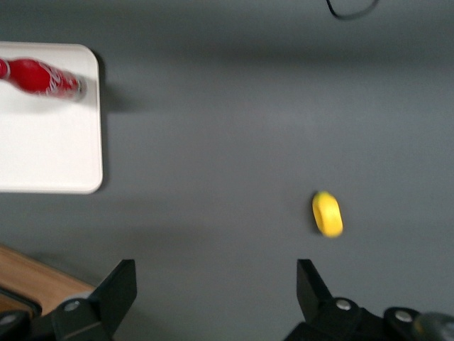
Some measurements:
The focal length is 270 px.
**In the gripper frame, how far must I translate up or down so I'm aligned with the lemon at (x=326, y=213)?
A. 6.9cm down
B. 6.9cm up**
A

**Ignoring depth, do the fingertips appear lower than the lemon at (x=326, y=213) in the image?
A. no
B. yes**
B

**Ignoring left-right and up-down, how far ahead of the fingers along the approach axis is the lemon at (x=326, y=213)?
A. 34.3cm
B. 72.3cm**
A

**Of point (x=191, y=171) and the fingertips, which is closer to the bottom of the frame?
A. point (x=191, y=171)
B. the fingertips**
B

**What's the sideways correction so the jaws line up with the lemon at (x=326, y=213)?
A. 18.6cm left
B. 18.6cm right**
B

